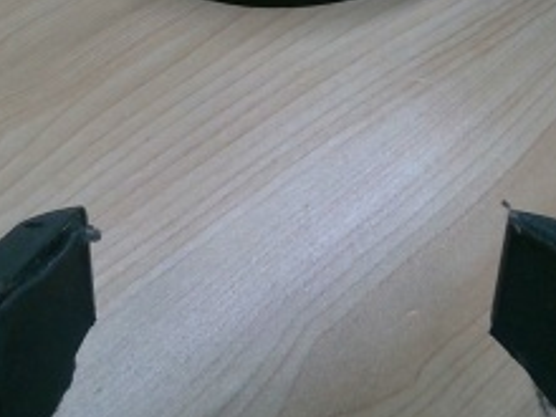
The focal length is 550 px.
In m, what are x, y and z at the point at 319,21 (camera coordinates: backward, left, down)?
(-0.208, -0.015, -0.070)

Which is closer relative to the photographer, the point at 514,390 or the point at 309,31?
the point at 514,390

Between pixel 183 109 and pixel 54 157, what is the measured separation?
0.04m

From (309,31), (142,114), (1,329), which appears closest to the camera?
(1,329)

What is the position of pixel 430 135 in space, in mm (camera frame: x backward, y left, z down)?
(-175, -47, -23)

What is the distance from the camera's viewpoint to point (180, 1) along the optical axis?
0.22 metres

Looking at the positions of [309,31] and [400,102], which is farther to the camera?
[309,31]

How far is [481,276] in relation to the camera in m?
0.15

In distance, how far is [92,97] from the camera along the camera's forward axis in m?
0.19

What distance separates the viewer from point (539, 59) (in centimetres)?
19.3

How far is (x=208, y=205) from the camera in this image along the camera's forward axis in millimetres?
161

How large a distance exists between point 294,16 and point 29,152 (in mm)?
110

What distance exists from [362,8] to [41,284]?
174 millimetres

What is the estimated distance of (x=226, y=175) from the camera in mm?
167

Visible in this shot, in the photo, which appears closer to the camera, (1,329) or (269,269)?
(1,329)

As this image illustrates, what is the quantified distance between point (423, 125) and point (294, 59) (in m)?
0.05

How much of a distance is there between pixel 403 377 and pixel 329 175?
0.06m

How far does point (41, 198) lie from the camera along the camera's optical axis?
0.16 m

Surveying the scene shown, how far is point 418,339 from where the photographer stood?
0.14m

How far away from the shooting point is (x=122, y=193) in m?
0.16

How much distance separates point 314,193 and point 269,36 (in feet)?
0.24

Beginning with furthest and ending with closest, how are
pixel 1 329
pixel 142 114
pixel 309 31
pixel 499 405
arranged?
pixel 309 31 > pixel 142 114 > pixel 499 405 > pixel 1 329

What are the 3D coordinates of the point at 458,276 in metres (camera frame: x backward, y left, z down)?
(-0.147, -0.047, 0.018)
